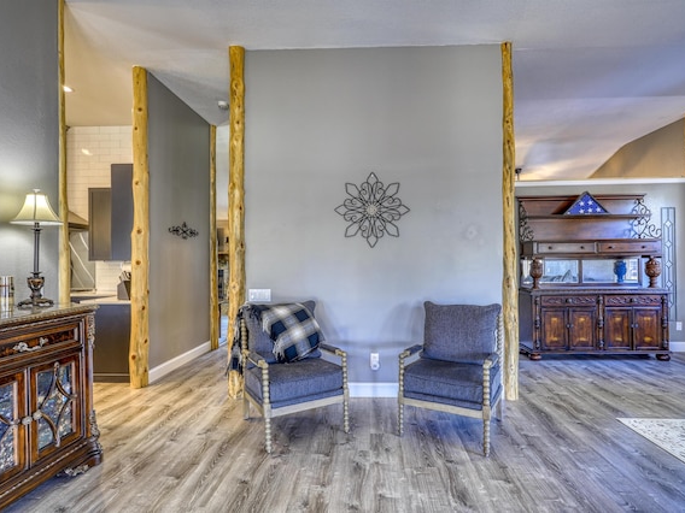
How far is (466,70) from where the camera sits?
3.77 m

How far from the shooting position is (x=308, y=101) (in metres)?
3.87

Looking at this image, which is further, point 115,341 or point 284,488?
point 115,341

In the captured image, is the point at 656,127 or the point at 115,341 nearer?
the point at 115,341

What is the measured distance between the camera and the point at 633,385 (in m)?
3.97

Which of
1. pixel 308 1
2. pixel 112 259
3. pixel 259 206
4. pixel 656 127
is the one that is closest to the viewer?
pixel 308 1

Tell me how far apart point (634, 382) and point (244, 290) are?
4.16 m

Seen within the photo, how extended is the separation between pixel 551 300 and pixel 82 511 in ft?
16.5

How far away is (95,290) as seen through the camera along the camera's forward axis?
5.38m

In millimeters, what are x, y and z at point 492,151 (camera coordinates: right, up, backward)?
(1436, 1009, -3738)

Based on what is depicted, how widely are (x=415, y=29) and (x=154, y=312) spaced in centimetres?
394

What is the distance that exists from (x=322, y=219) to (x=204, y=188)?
2.60 m

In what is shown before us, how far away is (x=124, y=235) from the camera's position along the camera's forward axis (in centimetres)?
454

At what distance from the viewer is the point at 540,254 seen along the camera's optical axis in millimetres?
5286

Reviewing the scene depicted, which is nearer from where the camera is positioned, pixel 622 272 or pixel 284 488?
pixel 284 488

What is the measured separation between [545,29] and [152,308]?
481 centimetres

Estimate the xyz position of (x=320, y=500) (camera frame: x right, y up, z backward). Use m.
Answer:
(-0.12, -1.34, -2.18)

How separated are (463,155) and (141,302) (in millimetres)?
3604

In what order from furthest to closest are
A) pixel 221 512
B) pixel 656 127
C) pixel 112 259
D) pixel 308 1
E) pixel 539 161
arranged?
1. pixel 539 161
2. pixel 656 127
3. pixel 112 259
4. pixel 308 1
5. pixel 221 512

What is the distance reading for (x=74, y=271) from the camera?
5.52 meters

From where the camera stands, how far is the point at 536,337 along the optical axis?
501cm

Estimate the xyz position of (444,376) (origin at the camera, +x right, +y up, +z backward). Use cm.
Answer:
(74, -87, -283)

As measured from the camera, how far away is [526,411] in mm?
3396
